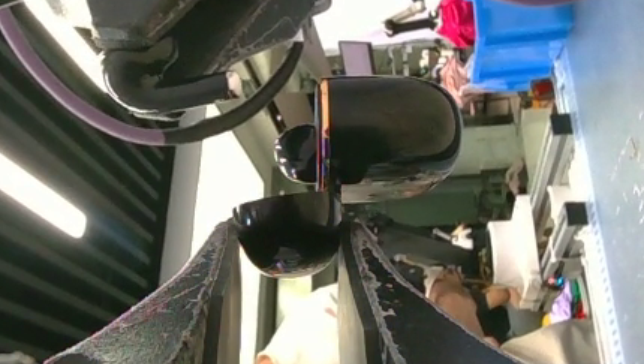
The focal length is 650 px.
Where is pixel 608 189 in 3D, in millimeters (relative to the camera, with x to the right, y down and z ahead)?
(290, 7, 659)

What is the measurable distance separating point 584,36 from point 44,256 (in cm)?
304.6

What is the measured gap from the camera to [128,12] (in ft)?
0.434

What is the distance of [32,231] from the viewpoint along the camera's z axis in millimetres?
3090

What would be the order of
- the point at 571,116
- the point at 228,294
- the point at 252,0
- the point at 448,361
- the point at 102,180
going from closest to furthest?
the point at 448,361 < the point at 228,294 < the point at 252,0 < the point at 571,116 < the point at 102,180

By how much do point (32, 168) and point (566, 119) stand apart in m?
2.812

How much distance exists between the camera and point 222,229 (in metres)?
0.132

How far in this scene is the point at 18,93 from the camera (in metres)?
2.956

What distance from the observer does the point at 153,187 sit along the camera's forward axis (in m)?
4.203

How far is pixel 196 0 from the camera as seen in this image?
14.3cm

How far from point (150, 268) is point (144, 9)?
4.198 metres

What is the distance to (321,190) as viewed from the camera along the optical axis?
129mm

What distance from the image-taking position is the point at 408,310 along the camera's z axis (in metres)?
0.093

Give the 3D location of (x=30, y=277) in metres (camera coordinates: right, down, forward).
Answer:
(-1.379, 0.451, 3.061)

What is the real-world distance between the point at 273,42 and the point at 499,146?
19.803 ft

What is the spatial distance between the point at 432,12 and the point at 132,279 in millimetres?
2350

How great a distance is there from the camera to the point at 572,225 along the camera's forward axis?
0.769 m

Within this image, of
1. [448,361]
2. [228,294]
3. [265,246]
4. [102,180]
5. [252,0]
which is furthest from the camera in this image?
[102,180]

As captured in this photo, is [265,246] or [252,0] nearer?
[265,246]

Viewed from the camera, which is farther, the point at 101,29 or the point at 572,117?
the point at 572,117

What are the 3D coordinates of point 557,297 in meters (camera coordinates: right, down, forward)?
(0.370, 0.180, 1.034)

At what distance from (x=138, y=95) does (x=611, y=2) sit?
575 millimetres
